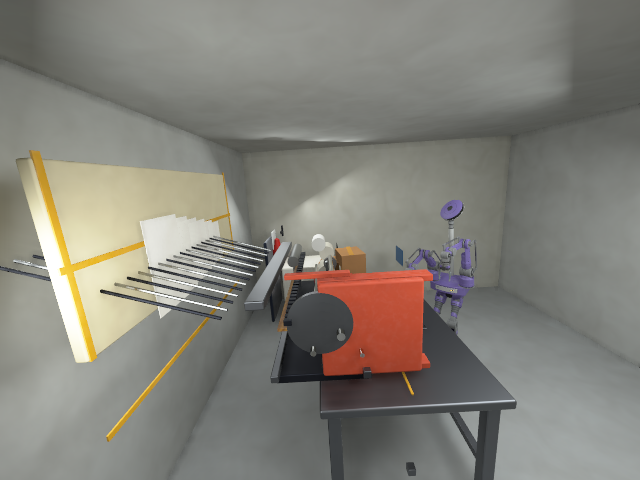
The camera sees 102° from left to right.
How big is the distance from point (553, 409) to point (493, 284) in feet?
9.154

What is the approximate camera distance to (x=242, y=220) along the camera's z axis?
4.027 metres

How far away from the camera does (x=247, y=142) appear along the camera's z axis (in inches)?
128.16

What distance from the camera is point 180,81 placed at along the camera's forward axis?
134.1 cm

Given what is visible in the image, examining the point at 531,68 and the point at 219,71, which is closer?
the point at 219,71

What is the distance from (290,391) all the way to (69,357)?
1.905m

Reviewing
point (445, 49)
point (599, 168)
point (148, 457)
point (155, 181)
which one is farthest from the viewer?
point (599, 168)

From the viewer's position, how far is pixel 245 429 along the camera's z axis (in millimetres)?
2223

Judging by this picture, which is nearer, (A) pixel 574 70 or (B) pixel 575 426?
(A) pixel 574 70

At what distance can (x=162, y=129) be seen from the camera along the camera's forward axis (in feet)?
6.806

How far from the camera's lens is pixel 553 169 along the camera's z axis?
344.6 cm

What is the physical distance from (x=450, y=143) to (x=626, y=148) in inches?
76.82

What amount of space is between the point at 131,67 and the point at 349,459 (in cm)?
274.5

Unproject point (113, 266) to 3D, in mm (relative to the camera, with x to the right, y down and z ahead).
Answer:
(-836, 107, 1048)

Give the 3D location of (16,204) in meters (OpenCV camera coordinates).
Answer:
(-1.227, -0.144, 1.047)

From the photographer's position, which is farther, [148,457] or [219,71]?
[148,457]

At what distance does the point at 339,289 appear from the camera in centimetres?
149.9

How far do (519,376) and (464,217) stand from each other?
2575 mm

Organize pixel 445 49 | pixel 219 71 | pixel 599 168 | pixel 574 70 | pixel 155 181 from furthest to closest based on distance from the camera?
1. pixel 599 168
2. pixel 574 70
3. pixel 155 181
4. pixel 219 71
5. pixel 445 49

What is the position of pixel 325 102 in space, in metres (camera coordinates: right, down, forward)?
(0.039, -0.979, 1.843)

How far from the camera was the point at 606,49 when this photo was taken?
4.216ft

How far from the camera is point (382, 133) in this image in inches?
127.10

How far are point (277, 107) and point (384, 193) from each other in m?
2.824
